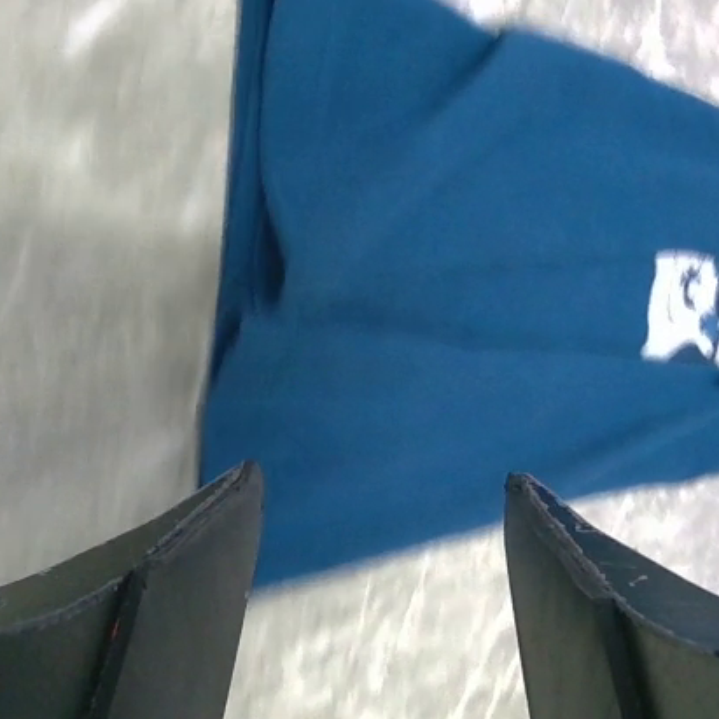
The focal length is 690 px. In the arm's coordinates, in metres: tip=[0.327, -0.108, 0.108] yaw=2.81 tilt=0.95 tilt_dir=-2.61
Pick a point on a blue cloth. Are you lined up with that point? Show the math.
Blue cloth: pixel (513, 258)
Going straight down, the gripper lands at: (188, 406)
Offset right in the image ~ 0.144 m
Offset up in the image ~ 0.048 m
Image right, in the arm's axes = (cos(yaw), sin(yaw)) = (cos(2.81), sin(2.81)) = (-0.946, 0.326)
Image up, in the arm's axes = (-sin(yaw), cos(yaw)) = (-0.326, -0.946)
Move = offset right * image right + offset up * image up = 0.144 * (-0.946, 0.326) + 0.048 * (-0.326, -0.946) = (-0.152, 0.002) m
Goal = tip + move = (0.327, -0.108) + (-0.152, 0.002) = (0.175, -0.106) m
Length of the move = sqrt((-0.152)**2 + 0.002**2) = 0.152 m
Lined up (within 0.02 m)? 0.152 >= 0.02, so no
